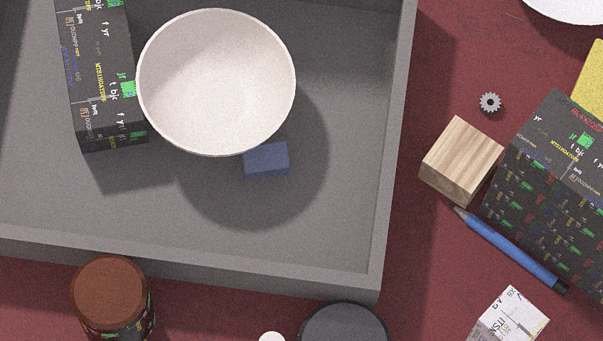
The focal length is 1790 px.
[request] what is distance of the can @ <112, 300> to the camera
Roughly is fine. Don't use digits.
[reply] one hundred fifty-one centimetres
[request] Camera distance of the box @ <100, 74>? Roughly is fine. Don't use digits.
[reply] one hundred sixty-two centimetres
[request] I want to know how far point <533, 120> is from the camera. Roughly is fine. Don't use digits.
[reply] one hundred forty-six centimetres
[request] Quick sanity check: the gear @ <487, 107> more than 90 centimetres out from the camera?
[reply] yep
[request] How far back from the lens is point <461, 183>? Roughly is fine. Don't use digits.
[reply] one hundred sixty-two centimetres
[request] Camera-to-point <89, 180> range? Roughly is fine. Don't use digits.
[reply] one hundred sixty-seven centimetres
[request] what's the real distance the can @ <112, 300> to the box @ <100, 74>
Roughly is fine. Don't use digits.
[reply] twenty-three centimetres
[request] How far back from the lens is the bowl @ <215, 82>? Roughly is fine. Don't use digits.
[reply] one hundred sixty-seven centimetres
